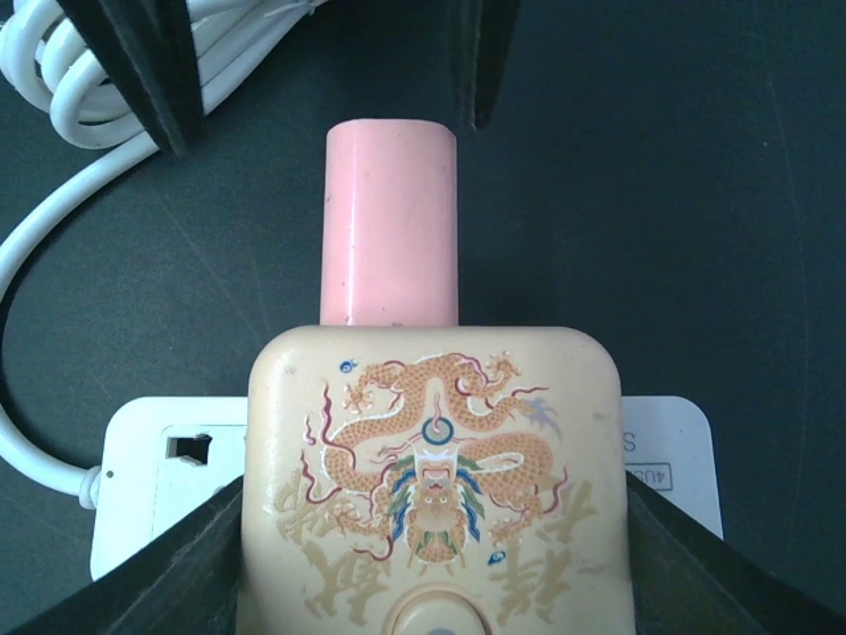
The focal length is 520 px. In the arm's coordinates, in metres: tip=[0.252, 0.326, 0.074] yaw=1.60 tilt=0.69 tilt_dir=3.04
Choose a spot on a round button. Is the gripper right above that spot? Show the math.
Round button: pixel (439, 611)
Spot straight below the gripper: (432, 499)
Error right in the picture ~ -0.002 m
Error up in the picture ~ -0.012 m
Picture right, in the arm's axes = (cos(yaw), sin(yaw)) = (cos(1.60), sin(1.60)) = (-0.029, 1.000)
Picture up, in the arm's axes = (-sin(yaw), cos(yaw)) = (-1.000, -0.029)
Move = error right * picture right + error up * picture up = -0.002 * (-0.029, 1.000) + (-0.012) * (-1.000, -0.029) = (0.012, -0.002) m
Target = tip + move = (0.252, 0.326) + (0.012, -0.002) = (0.264, 0.324) m
Length of the move = sqrt(0.012**2 + (-0.002)**2) = 0.012 m
Lined up (within 0.02 m)? 0.012 < 0.02, so yes
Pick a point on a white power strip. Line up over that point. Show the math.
White power strip: pixel (175, 449)
Spot straight below the gripper: (432, 499)
Error right in the picture ~ -0.062 m
Error up in the picture ~ 0.009 m
Picture right, in the arm's axes = (cos(yaw), sin(yaw)) = (cos(1.60), sin(1.60)) = (-0.029, 1.000)
Picture up, in the arm's axes = (-sin(yaw), cos(yaw)) = (-1.000, -0.029)
Move = error right * picture right + error up * picture up = -0.062 * (-0.029, 1.000) + 0.009 * (-1.000, -0.029) = (-0.007, -0.062) m
Target = tip + move = (0.252, 0.326) + (-0.007, -0.062) = (0.245, 0.264) m
Length of the move = sqrt((-0.007)**2 + (-0.062)**2) = 0.062 m
Lined up before moving (within 0.02 m)? 0.062 >= 0.02, so no
